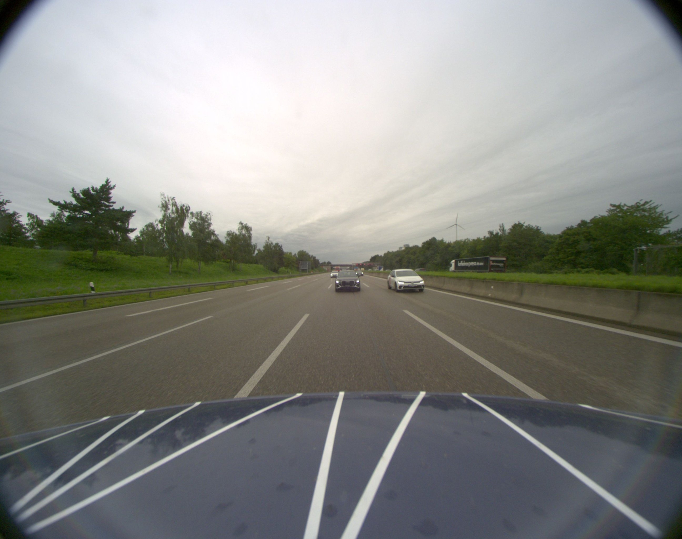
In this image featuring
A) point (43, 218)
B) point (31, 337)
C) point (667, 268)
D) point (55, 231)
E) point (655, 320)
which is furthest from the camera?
point (43, 218)

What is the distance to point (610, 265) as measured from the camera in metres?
35.5

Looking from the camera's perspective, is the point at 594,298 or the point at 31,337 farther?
the point at 31,337

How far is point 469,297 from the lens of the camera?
12.1m

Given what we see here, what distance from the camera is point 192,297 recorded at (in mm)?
17460

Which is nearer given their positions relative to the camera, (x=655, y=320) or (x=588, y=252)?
(x=655, y=320)

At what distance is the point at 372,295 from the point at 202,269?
4066 centimetres

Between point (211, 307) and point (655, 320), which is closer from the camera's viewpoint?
point (655, 320)

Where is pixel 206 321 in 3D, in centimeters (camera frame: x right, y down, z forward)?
(-482, 175, 852)

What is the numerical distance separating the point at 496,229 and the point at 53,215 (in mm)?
102720

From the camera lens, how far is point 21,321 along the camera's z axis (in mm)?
9166

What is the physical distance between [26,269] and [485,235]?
278 ft

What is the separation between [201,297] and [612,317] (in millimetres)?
20095

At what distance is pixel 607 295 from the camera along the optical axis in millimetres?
6052

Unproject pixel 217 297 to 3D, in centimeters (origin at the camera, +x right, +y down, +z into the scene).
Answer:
(-886, 177, 1701)

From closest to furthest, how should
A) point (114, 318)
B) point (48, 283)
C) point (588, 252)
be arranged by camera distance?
point (114, 318) → point (48, 283) → point (588, 252)

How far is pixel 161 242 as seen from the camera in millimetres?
33438

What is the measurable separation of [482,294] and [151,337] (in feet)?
42.4

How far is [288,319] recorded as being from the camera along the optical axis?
8426mm

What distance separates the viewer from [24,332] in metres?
7.79

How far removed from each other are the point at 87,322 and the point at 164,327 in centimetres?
413

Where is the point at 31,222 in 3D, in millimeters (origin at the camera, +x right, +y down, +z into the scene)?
(-66871, -10691, 51582)

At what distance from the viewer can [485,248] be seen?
67.9 meters
